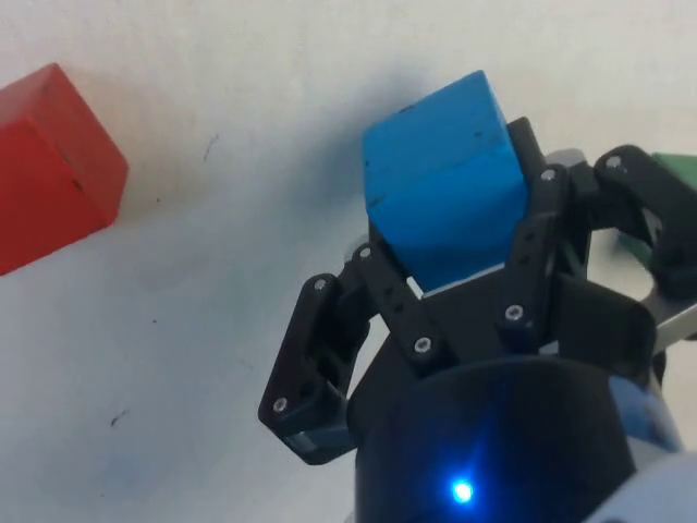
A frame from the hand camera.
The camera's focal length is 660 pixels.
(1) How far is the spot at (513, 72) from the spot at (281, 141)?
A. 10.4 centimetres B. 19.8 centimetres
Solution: A
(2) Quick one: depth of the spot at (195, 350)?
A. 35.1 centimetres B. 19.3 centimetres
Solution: A
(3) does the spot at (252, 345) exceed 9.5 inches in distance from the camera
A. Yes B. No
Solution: A
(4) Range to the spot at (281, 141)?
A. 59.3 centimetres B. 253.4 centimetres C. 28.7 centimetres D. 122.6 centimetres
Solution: C
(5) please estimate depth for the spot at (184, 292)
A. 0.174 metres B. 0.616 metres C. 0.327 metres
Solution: C
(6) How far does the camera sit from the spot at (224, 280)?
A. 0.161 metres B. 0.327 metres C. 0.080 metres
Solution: B
